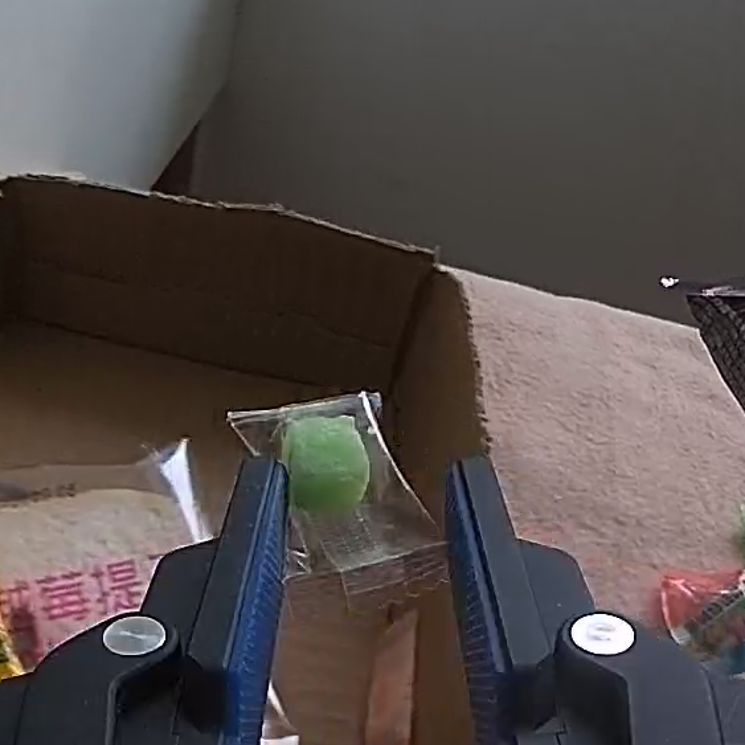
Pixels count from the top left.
### Is less or more of the cardboard box at pixel <62, 319> found on the photo's left half than on its right half?
More

### If you stood in front of the camera looking at it, would the cardboard box at pixel <62, 319> be on your left?
No

